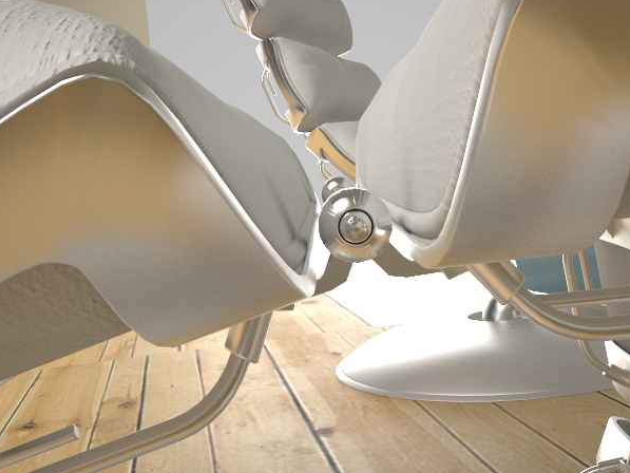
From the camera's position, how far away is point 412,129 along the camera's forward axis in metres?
0.25

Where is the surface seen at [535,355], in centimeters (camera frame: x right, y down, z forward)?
(31, 16, 131)

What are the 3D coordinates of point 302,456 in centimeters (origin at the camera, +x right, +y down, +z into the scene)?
(-1, 25, 111)

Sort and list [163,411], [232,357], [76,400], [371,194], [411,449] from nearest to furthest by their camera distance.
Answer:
[232,357] → [371,194] → [411,449] → [163,411] → [76,400]

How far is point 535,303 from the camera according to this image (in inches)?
8.8

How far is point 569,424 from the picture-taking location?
112 cm

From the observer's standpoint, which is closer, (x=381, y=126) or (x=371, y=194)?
(x=371, y=194)

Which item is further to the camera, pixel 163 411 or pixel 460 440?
pixel 163 411

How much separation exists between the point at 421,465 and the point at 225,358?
76 centimetres

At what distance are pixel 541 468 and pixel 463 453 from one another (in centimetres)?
10

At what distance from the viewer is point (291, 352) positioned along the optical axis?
1.73 m

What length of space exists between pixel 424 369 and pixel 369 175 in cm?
90

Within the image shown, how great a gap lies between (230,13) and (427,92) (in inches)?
48.8

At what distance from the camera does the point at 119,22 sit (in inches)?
262

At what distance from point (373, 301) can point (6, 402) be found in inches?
37.1

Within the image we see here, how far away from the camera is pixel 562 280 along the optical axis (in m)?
2.27

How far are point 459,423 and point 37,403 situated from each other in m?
0.71

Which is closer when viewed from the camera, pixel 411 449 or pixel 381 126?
pixel 381 126

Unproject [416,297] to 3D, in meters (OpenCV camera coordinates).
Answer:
(0.24, 0.14, 2.24)

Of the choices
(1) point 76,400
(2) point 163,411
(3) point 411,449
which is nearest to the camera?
(3) point 411,449

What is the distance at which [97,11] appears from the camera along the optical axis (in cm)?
662

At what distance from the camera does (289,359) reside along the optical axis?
5.47ft

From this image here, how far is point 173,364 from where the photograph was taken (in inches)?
68.1
